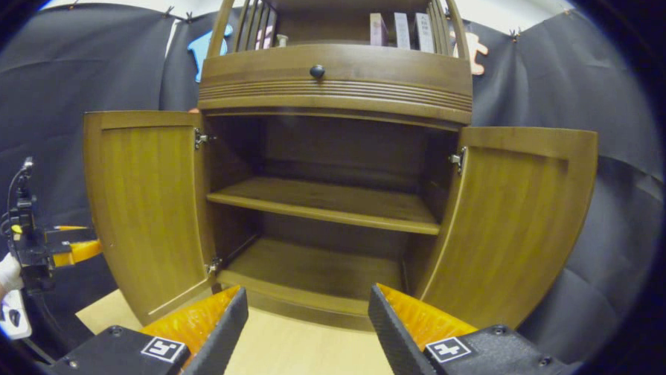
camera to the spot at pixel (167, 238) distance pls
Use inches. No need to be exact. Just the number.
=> 17
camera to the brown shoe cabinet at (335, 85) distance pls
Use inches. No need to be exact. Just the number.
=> 15
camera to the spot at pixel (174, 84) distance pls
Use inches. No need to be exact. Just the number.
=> 38
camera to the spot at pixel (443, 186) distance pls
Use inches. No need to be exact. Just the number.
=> 19
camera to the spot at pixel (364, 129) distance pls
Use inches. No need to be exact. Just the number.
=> 30
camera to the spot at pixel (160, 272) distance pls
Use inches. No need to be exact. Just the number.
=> 16
